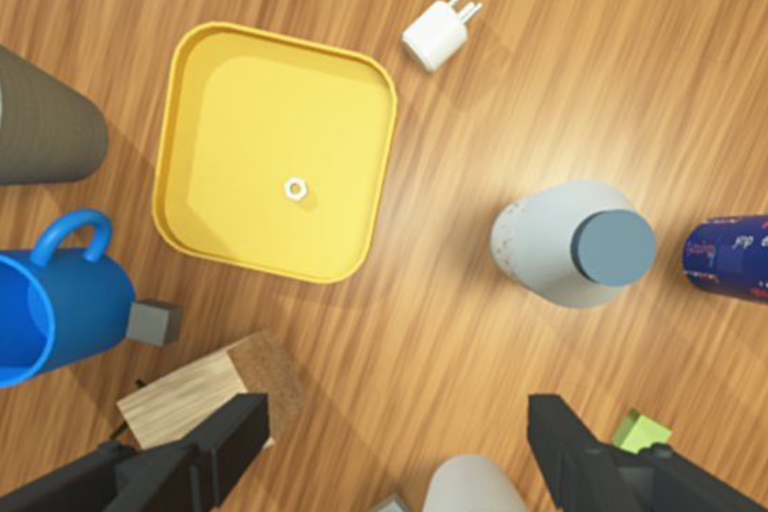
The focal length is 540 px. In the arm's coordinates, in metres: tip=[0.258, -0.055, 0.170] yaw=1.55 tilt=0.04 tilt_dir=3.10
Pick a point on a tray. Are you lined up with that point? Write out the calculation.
Tray: at (268, 138)
Spot straight below the gripper: (417, 310)
Gap right in the image ≈ -0.100 m
Gap up in the image ≈ 0.118 m
Image right, in the arm's axes = (cos(yaw), sin(yaw)) = (cos(1.55), sin(1.55)) = (0.021, 1.000)
Image up, in the arm's axes = (-sin(yaw), cos(yaw)) = (-1.000, 0.021)
Move = gap right * image right + gap up * image up = -0.100 * (0.021, 1.000) + 0.118 * (-1.000, 0.021) = (-0.120, -0.098) m
Target = tip + move = (0.258, -0.055) + (-0.120, -0.098) = (0.138, -0.153) m
Length of the move = sqrt((-0.120)^2 + (-0.098)^2) = 0.155 m
Lined up (within 0.02 m)? 0.155 >= 0.02, so no
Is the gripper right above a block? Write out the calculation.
Block: at (214, 386)
Spot straight below the gripper: (417, 310)
Gap right in the image ≈ -0.112 m
Gap up in the image ≈ -0.030 m
Image right, in the arm's axes = (cos(yaw), sin(yaw)) = (cos(1.55), sin(1.55)) = (0.021, 1.000)
Image up, in the arm's axes = (-sin(yaw), cos(yaw)) = (-1.000, 0.021)
Move = gap right * image right + gap up * image up = -0.112 * (0.021, 1.000) + (-0.030) * (-1.000, 0.021) = (0.028, -0.113) m
Target = tip + move = (0.258, -0.055) + (0.028, -0.113) = (0.286, -0.168) m
Length of the move = sqrt(0.028^2 + (-0.113)^2) = 0.116 m
Lined up (within 0.02 m)? 0.116 >= 0.02, so no
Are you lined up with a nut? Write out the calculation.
Nut: at (289, 188)
Spot straight below the gripper: (417, 310)
Gap right in the image ≈ -0.086 m
Gap up in the image ≈ 0.084 m
Image right, in the arm's axes = (cos(yaw), sin(yaw)) = (cos(1.55), sin(1.55)) = (0.021, 1.000)
Image up, in the arm's axes = (-sin(yaw), cos(yaw)) = (-1.000, 0.021)
Move = gap right * image right + gap up * image up = -0.086 * (0.021, 1.000) + 0.084 * (-1.000, 0.021) = (-0.086, -0.084) m
Target = tip + move = (0.258, -0.055) + (-0.086, -0.084) = (0.172, -0.139) m
Length of the move = sqrt((-0.086)^2 + (-0.084)^2) = 0.120 m
Lined up (within 0.02 m)? 0.120 >= 0.02, so no
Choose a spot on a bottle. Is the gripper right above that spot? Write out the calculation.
Bottle: at (591, 248)
Spot straight below the gripper: (417, 310)
Gap right in the image ≈ 0.071 m
Gap up in the image ≈ 0.048 m
Image right, in the arm's axes = (cos(yaw), sin(yaw)) = (cos(1.55), sin(1.55)) = (0.021, 1.000)
Image up, in the arm's axes = (-sin(yaw), cos(yaw)) = (-1.000, 0.021)
Move = gap right * image right + gap up * image up = 0.071 * (0.021, 1.000) + 0.048 * (-1.000, 0.021) = (-0.047, 0.072) m
Target = tip + move = (0.258, -0.055) + (-0.047, 0.072) = (0.211, 0.017) m
Length of the move = sqrt((-0.047)^2 + 0.072^2) = 0.086 m
Lined up (within 0.02 m)? 0.086 >= 0.02, so no
